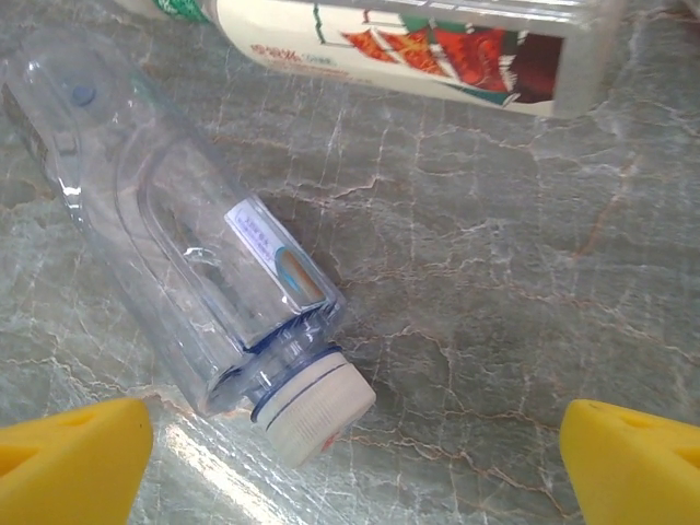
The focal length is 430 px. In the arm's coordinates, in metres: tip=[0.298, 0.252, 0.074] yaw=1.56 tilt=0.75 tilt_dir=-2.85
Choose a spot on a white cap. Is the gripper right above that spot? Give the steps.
White cap: at (326, 396)
Going straight down, the gripper lands at: (400, 401)
Offset right in the image ~ -0.013 m
Offset up in the image ~ 0.004 m
Image right, in the arm's axes = (cos(yaw), sin(yaw)) = (cos(1.56), sin(1.56)) = (0.011, 1.000)
Image up, in the arm's axes = (-sin(yaw), cos(yaw)) = (-1.000, 0.011)
Move = offset right * image right + offset up * image up = -0.013 * (0.011, 1.000) + 0.004 * (-1.000, 0.011) = (-0.004, -0.013) m
Goal = tip + move = (0.298, 0.252) + (-0.004, -0.013) = (0.294, 0.239) m
Distance to move = sqrt((-0.004)**2 + (-0.013)**2) = 0.014 m
Lined up (within 0.02 m)? 0.014 < 0.02, so yes
